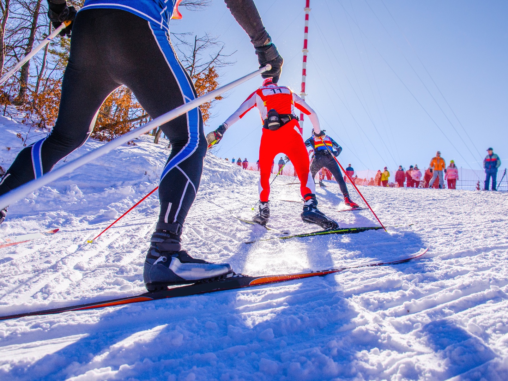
The estimated width of the black ski glove at (271, 59) is 4.3 inches.
For the black ski boot at (176, 262) versus the black ski glove at (271, 59), the deeper object is the black ski glove.
From the black ski boot at (176, 262) to the black ski glove at (271, 59) it is 38.6 inches.
